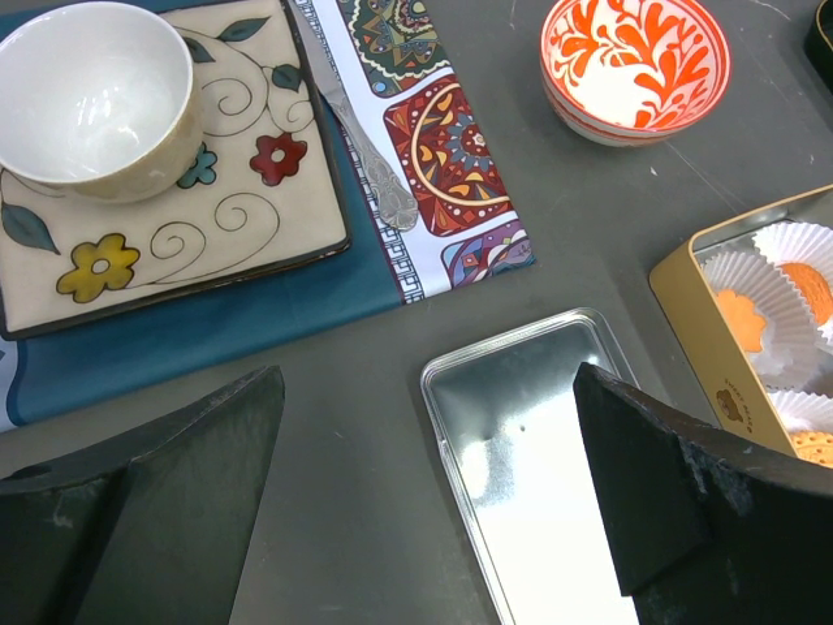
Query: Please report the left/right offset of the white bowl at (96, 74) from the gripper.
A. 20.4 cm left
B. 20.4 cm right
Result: A
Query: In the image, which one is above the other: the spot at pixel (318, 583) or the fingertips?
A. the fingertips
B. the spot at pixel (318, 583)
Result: A
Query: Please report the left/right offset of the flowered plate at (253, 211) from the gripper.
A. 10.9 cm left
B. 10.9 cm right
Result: A
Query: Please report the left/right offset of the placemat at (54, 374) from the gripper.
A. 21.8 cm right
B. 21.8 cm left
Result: B
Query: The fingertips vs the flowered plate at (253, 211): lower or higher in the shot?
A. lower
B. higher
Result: A
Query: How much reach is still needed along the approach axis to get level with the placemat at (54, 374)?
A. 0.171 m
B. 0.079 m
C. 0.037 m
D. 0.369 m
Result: B
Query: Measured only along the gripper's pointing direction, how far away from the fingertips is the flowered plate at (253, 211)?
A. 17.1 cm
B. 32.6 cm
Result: A
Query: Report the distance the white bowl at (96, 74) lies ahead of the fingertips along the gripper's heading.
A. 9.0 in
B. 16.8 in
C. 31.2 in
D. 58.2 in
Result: A
